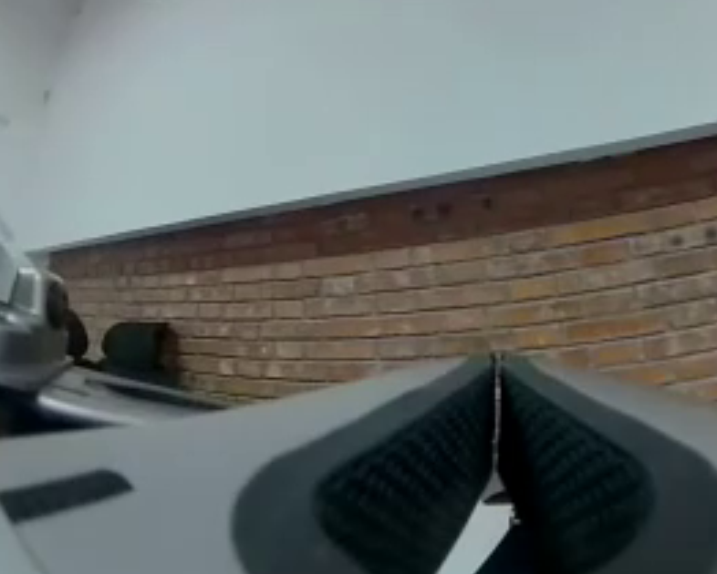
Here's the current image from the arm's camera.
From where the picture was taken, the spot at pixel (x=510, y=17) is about eighty-four centimetres away.
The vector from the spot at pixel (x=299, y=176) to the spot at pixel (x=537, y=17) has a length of seventy-seven centimetres.
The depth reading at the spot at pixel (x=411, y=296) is one hundred twelve centimetres.
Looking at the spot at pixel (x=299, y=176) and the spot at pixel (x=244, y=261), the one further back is the spot at pixel (x=244, y=261).
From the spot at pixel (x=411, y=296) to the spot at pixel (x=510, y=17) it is seventy-eight centimetres.
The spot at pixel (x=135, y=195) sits one hundred fifty-eight centimetres from the camera.
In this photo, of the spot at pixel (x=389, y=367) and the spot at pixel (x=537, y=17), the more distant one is the spot at pixel (x=389, y=367).
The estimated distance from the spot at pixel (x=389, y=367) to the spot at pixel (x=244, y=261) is sixty-two centimetres.
